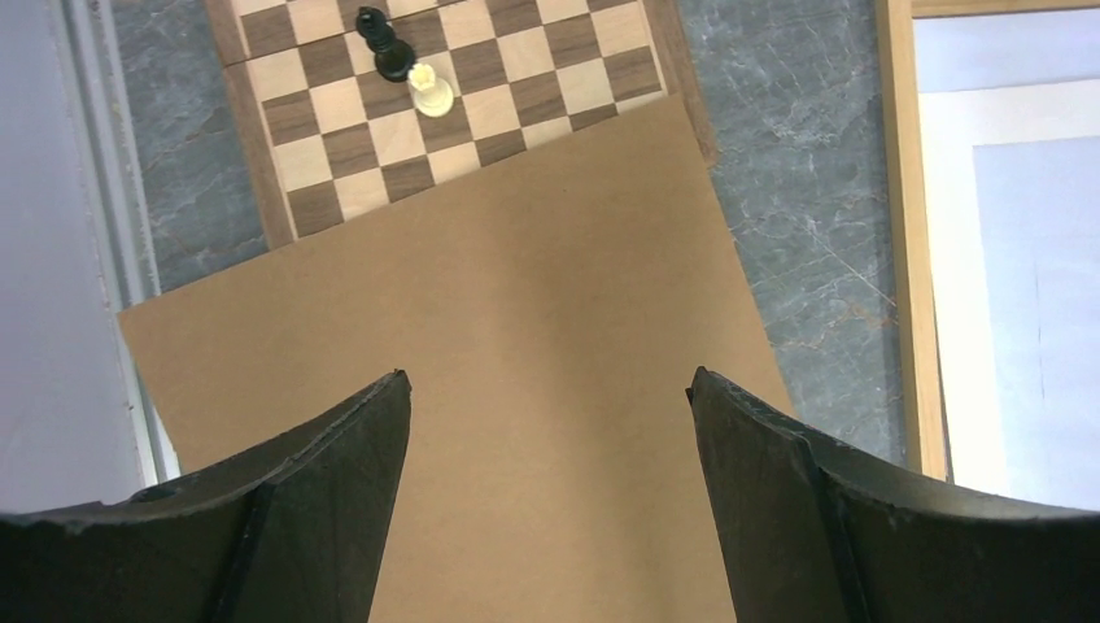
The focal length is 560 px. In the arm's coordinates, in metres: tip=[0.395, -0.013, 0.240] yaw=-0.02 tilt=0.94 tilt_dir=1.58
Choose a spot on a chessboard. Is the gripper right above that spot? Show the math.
Chessboard: pixel (548, 64)
Spot straight below the gripper: (563, 361)
Offset right in the image ≈ -0.011 m
Offset up in the image ≈ 0.187 m
Image right, in the arm's axes = (cos(yaw), sin(yaw)) = (cos(-0.02), sin(-0.02)) = (1.000, -0.020)
Image up, in the arm's axes = (-sin(yaw), cos(yaw)) = (0.020, 1.000)
Move = offset right · image right + offset up · image up = -0.011 · (1.000, -0.020) + 0.187 · (0.020, 1.000) = (-0.007, 0.187) m
Target = tip + move = (0.395, -0.013) + (-0.007, 0.187) = (0.388, 0.174) m
Distance to move = √((-0.007)² + 0.187²) = 0.187 m
Lined up (within 0.02 m)? 0.187 ≥ 0.02, so no
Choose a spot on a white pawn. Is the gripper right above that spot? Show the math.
White pawn: pixel (433, 94)
Spot straight below the gripper: (563, 361)
Offset right in the image ≈ -0.078 m
Offset up in the image ≈ 0.160 m
Image right, in the arm's axes = (cos(yaw), sin(yaw)) = (cos(-0.02), sin(-0.02)) = (1.000, -0.020)
Image up, in the arm's axes = (-sin(yaw), cos(yaw)) = (0.020, 1.000)
Move = offset right · image right + offset up · image up = -0.078 · (1.000, -0.020) + 0.160 · (0.020, 1.000) = (-0.075, 0.162) m
Target = tip + move = (0.395, -0.013) + (-0.075, 0.162) = (0.320, 0.149) m
Distance to move = √((-0.075)² + 0.162²) = 0.179 m
Lined up (within 0.02 m)? 0.179 ≥ 0.02, so no
